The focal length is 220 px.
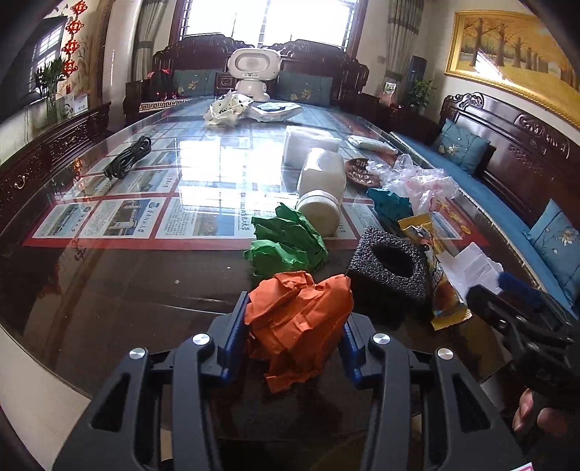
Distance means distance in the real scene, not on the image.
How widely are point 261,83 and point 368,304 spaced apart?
1.139 meters

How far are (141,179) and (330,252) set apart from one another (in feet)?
0.866

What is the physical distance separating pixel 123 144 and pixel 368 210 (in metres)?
0.507

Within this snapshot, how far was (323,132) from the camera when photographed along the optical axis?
0.370 metres

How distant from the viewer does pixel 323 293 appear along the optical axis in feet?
0.312

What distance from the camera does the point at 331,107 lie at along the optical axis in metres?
1.821

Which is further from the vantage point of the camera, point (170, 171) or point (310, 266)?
point (170, 171)

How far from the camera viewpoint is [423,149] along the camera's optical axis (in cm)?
124.4

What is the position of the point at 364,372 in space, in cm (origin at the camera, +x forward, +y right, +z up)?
(6.3, 2.4, -4.4)

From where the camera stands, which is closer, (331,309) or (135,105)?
(331,309)

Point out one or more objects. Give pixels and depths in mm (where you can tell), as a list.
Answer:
- crumpled orange paper ball [298, 319]: 89 mm
- green paper ball [286, 246]: 165 mm
- black cable [126, 155]
- black foam block [390, 268]
- white plastic jar [324, 186]: 206 mm
- white box [308, 145]

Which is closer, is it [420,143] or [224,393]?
[224,393]

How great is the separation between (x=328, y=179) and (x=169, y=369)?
20.0cm

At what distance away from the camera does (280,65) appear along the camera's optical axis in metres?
0.820

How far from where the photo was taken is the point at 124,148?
0.334 metres

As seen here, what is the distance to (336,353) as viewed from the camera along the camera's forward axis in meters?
0.133

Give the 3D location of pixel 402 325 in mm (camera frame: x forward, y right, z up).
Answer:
(155, 90, -68)

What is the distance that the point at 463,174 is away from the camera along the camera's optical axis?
1071 millimetres
